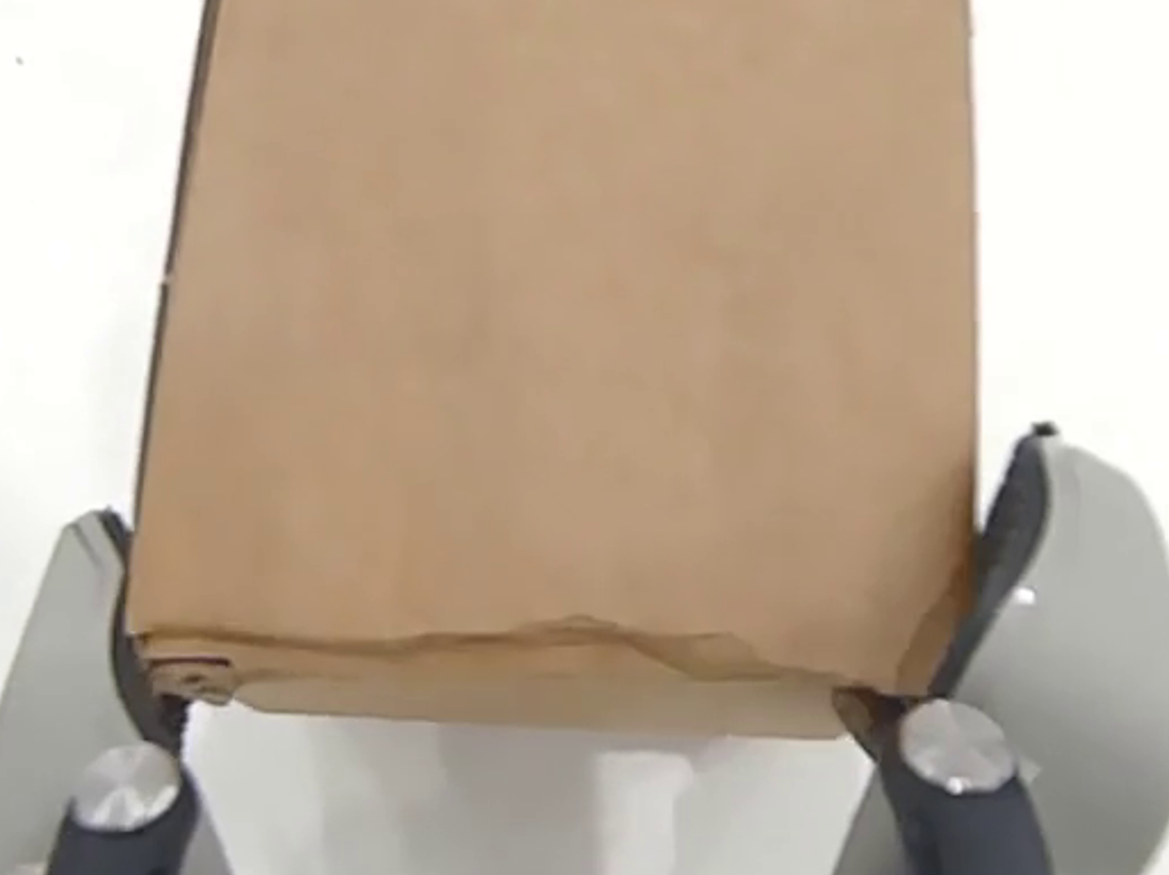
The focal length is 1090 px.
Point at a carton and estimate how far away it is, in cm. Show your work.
Pixel: (573, 295)
Opposite edges: (162, 294), (976, 351)
Span in the image = √((976 − 162)² + (351 − 294)²) = 816 px
Physical span ≈ 7.4 cm
Depth = focal length × physical span / span in the image = 1090 × 7.4 / 816 = 9.9 cm
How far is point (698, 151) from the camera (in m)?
0.101
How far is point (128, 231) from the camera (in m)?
0.191
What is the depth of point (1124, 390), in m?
0.184
